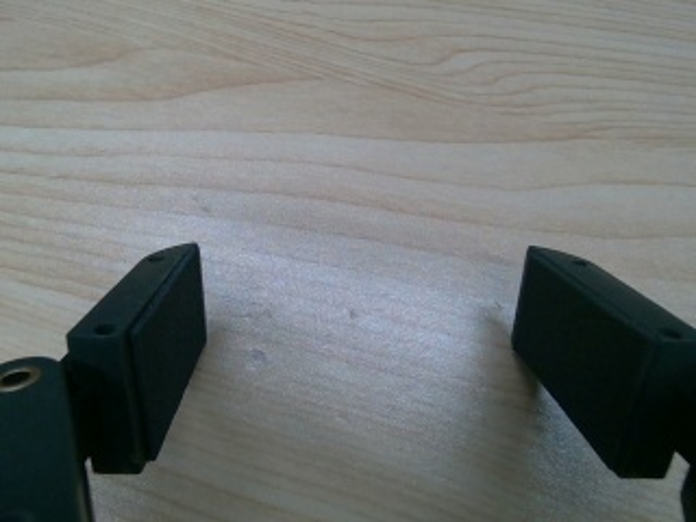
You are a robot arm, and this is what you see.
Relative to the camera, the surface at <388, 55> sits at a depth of 15 centimeters.
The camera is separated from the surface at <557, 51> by 16 centimeters.
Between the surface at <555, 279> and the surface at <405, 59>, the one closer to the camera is the surface at <555, 279>.
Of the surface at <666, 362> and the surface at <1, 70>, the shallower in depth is the surface at <666, 362>.
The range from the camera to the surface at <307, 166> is 13 centimeters.
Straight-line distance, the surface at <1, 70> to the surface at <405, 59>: 13 centimeters.
